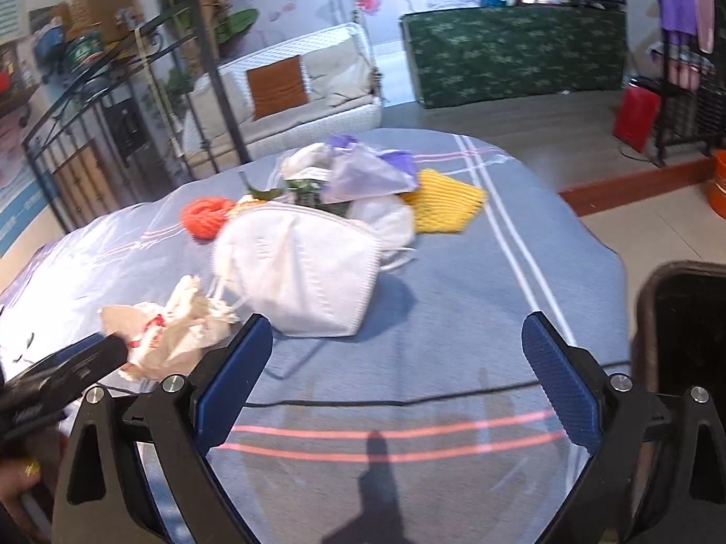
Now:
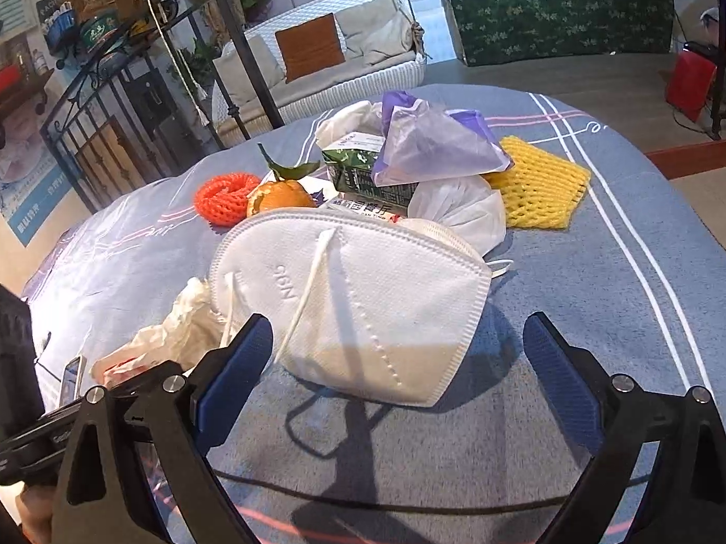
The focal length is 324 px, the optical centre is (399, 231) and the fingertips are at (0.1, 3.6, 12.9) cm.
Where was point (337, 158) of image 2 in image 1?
[297, 186]
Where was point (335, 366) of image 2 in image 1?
[290, 302]
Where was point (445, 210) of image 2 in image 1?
[371, 219]
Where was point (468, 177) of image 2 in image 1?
[387, 196]
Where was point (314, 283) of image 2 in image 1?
[281, 248]
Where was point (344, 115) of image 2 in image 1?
[303, 153]
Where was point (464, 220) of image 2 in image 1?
[383, 225]
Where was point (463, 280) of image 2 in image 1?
[368, 245]
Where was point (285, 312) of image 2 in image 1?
[260, 268]
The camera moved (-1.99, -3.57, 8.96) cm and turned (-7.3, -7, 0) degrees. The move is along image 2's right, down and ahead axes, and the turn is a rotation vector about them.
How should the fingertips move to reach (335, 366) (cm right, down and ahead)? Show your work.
In image 1: (290, 302)
Lens distortion: small
With the camera's turn undone = (290, 302) rotated by (7.3, 7, 0) degrees = (334, 258)
Shift in y = 258 - 366 = -108 px
Pixels from centre = 258 - 231 = 27 px
Depth = (focal length · move down - pixels from centre · move ahead) / shift = (324 · (-3.57) - 27 · 8.96) / (-108) = (-1156.68 - 241.92) / (-108) = -1398.6 / (-108) = 12.9 cm
Right of the camera ≈ -2.8 cm
Down from the camera ≈ 5.9 cm
Offset = (right, down, depth) - fingertips = (-2.8, 5.9, 12.9) - (0.1, 3.6, 12.9) = (-2.9, 2.3, 0.0) cm
Would closing now pinch that exact spot? no
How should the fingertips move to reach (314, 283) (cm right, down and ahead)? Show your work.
In image 1: (281, 248)
Lens distortion: small
With the camera's turn undone = (281, 248) rotated by (7.3, 7, 0) degrees = (324, 207)
Shift in y = 207 - 283 = -76 px
Pixels from centre = 207 - 231 = -24 px
Depth = (focal length · move down - pixels from centre · move ahead) / shift = (324 · (-3.57) - (-24) · 8.96) / (-76) = (-1156.68 - (-215.04)) / (-76) = -941.64 / (-76) = 12.4 cm
Right of the camera ≈ -3.4 cm
Down from the camera ≈ 2.1 cm
Offset = (right, down, depth) - fingertips = (-3.4, 2.1, 12.4) - (0.1, 3.6, 12.9) = (-3.5, -1.5, -0.5) cm
Would closing now pinch that exact spot? maybe
